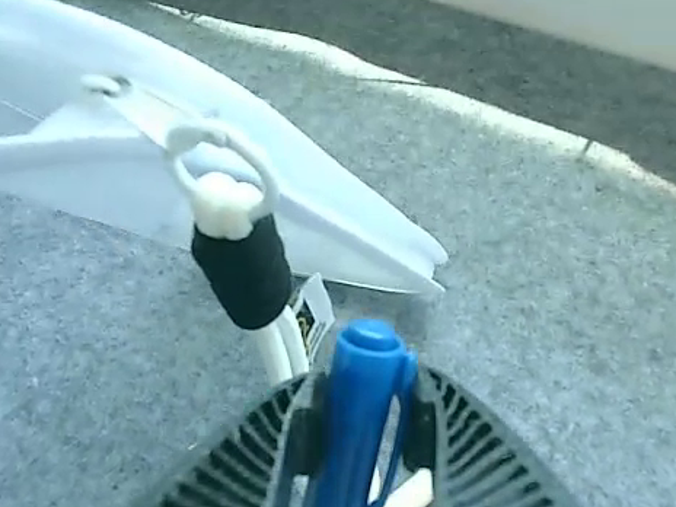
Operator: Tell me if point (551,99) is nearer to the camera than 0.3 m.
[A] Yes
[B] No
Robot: B
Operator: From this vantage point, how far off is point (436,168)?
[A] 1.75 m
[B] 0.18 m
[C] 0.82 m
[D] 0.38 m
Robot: D
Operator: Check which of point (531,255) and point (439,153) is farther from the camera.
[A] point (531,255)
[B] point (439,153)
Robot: B
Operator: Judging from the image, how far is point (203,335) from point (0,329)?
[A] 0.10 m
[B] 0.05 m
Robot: A
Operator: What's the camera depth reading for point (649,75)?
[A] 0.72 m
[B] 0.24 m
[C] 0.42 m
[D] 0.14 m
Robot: C
